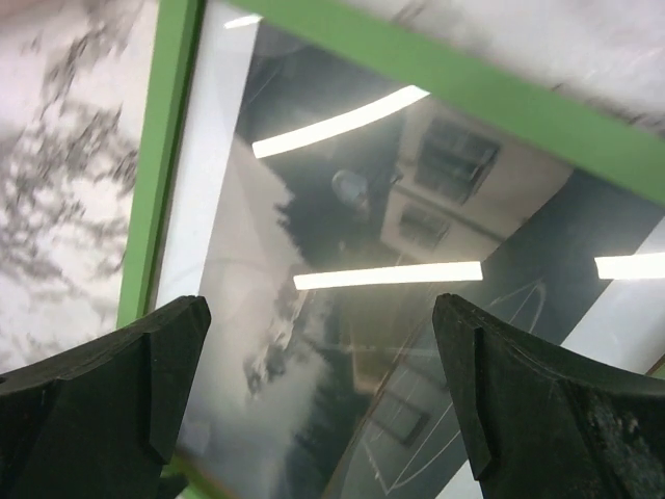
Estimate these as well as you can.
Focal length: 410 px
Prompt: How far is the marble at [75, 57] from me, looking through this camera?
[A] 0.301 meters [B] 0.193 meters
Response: [A] 0.301 meters

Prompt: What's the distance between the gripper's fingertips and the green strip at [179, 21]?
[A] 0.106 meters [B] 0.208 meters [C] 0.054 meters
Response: [B] 0.208 meters

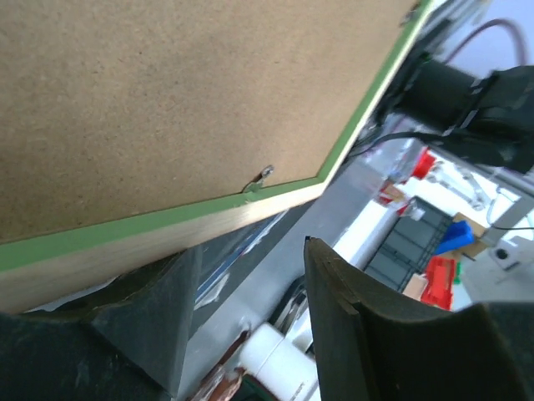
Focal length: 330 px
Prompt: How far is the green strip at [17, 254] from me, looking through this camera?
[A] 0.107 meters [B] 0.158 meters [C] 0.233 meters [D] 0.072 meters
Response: [D] 0.072 meters

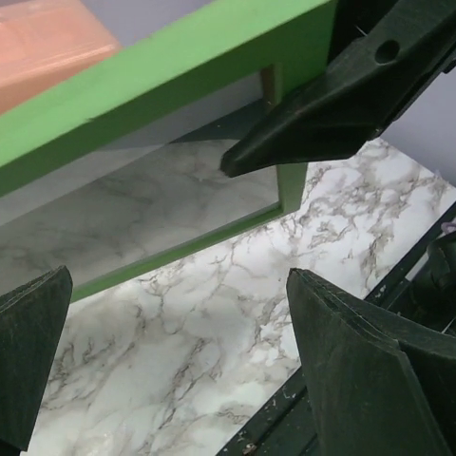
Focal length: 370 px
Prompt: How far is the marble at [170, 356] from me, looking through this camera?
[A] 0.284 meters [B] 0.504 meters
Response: [B] 0.504 meters

